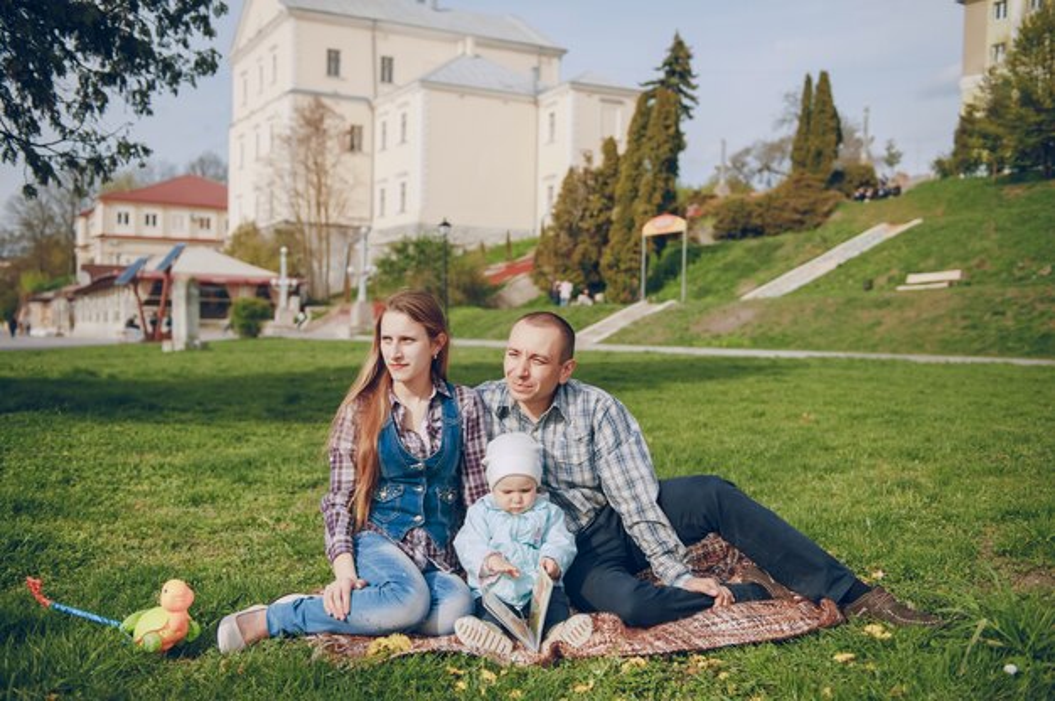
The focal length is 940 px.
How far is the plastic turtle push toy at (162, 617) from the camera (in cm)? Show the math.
Edge pixels: (136, 646), (194, 592)
Actual size ~ 27.8 cm
Apparent size = sqrt((194 - 136)**2 + (646 - 592)**2) = 79 px
Depth = focal length * actual size / apparent size = 940 * 27.8 / 79 = 330.8 cm
